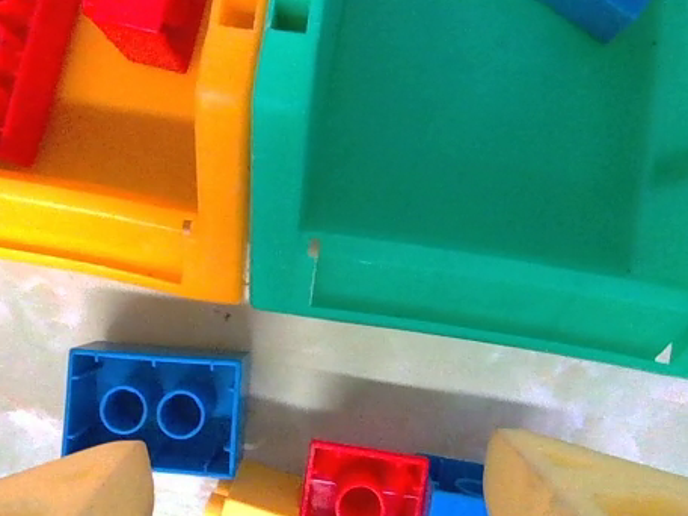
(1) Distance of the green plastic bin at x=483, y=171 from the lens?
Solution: approx. 18.1 cm
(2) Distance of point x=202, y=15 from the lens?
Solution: approx. 17.4 cm
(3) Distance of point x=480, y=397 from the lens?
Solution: approx. 18.3 cm
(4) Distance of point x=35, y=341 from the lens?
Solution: approx. 18.0 cm
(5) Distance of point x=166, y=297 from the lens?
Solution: approx. 18.1 cm
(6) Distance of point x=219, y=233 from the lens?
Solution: approx. 13.0 cm
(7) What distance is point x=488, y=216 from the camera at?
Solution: approx. 18.1 cm
